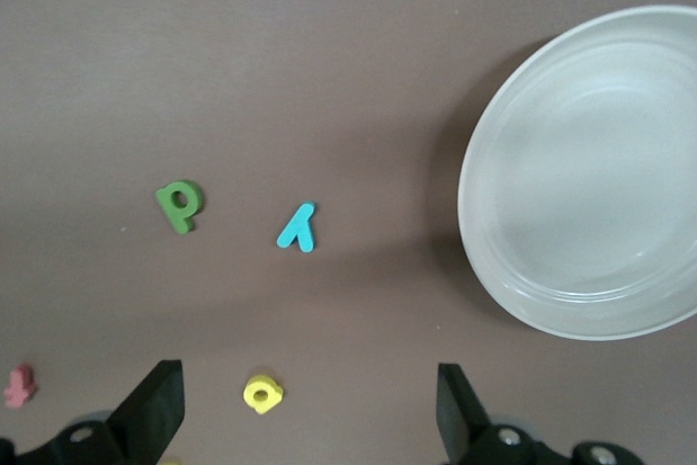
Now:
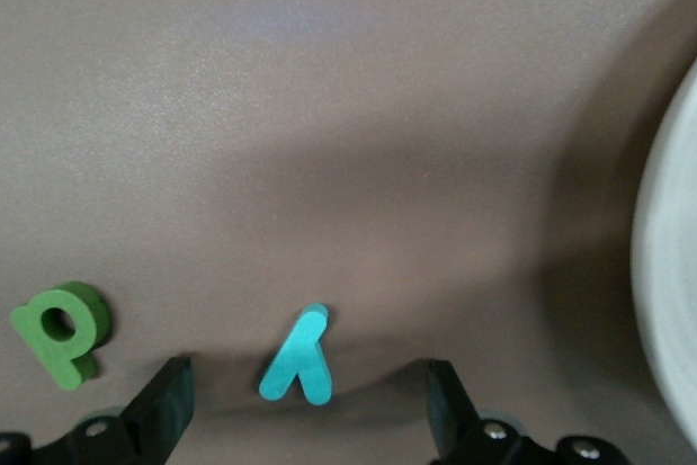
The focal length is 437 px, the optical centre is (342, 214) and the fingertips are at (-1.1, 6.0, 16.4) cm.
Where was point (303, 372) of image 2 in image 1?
[299, 234]
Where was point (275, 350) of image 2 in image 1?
[286, 221]
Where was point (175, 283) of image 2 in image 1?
[237, 184]
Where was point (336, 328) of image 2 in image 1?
[318, 214]
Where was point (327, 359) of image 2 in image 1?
[312, 230]
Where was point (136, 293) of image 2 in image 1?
[218, 187]
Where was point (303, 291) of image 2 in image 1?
[303, 193]
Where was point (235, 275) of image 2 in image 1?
[269, 182]
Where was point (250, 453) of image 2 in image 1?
[269, 275]
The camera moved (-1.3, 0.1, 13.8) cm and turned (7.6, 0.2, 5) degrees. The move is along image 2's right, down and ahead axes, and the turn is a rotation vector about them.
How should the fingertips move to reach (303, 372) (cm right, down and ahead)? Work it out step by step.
Match in image 1: (299, 234)
Lens distortion: small
Without the rotation = (299, 234) rotated by (-7.6, -0.2, -5) degrees = (301, 297)
Shift in y = 297 - 372 = -75 px
Pixels from centre = 297 - 214 = 83 px
Depth = (focal length * move down - pixels from centre * move ahead) / shift = (437 * 0.1 - 83 * 13.8) / (-75) = (43.7 - 1145.4) / (-75) = -1101.7 / (-75) = 14.7 cm
Right of the camera = (x - centre x) * depth / focal length = (303 - 342) * 14.7 / 437 = -1.3 cm
Down from the camera = (y - centre y) * depth / focal length = (372 - 214) * 14.7 / 437 = 5.3 cm
From the fingertips = (right, down, depth) - fingertips = (-1.3, 5.3, 14.7) - (-1.1, 6.0, 16.4) = (-0.2, -0.7, -1.7) cm
Is that point where the fingertips would close? yes
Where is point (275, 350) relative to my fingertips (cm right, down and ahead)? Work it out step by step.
Match in image 1: (286, 221)
Lens distortion: small
Without the rotation = (286, 221) rotated by (-7.6, -0.2, -5) degrees = (287, 284)
Shift in y = 284 - 350 = -66 px
Pixels from centre = 284 - 214 = 70 px
Depth = (focal length * move down - pixels from centre * move ahead) / shift = (437 * 0.1 - 70 * 13.8) / (-66) = (43.7 - 966) / (-66) = -922.3 / (-66) = 14.0 cm
Right of the camera = (x - centre x) * depth / focal length = (275 - 342) * 14.0 / 437 = -2.1 cm
Down from the camera = (y - centre y) * depth / focal length = (350 - 214) * 14.0 / 437 = 4.4 cm
From the fingertips = (right, down, depth) - fingertips = (-2.1, 4.4, 14.0) - (-1.1, 6.0, 16.4) = (-1.0, -1.6, -2.4) cm
Is that point where the fingertips would close? no
